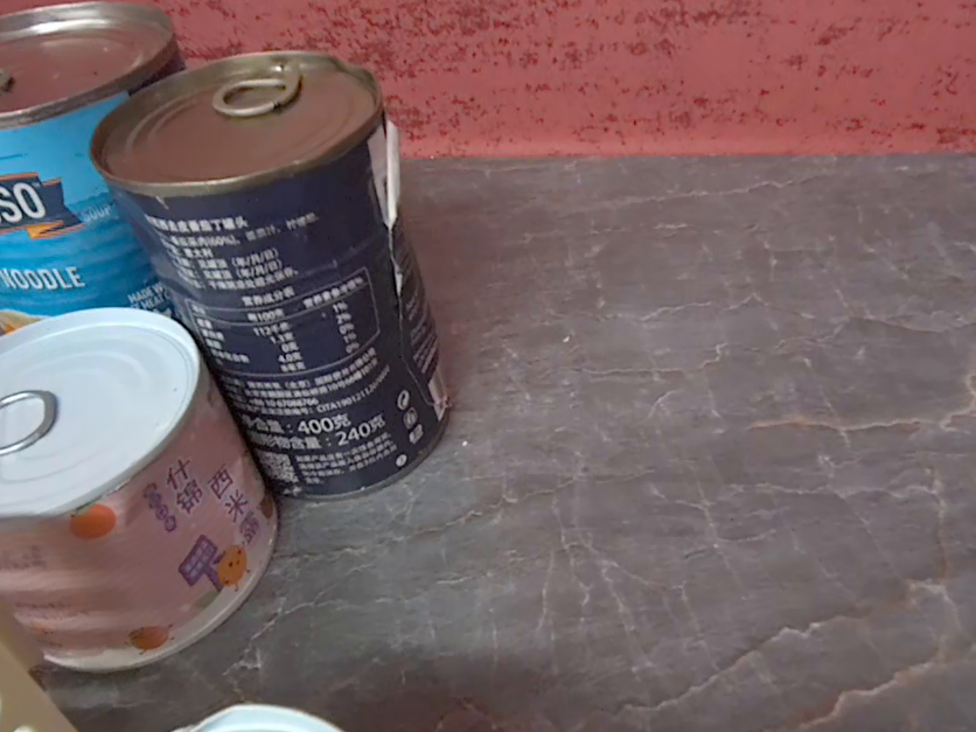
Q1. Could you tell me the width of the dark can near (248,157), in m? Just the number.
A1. 0.063

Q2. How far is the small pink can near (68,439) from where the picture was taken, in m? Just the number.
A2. 0.196

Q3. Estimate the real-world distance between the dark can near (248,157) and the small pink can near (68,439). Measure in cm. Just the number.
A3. 8.0

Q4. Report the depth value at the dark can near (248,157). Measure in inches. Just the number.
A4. 7.6

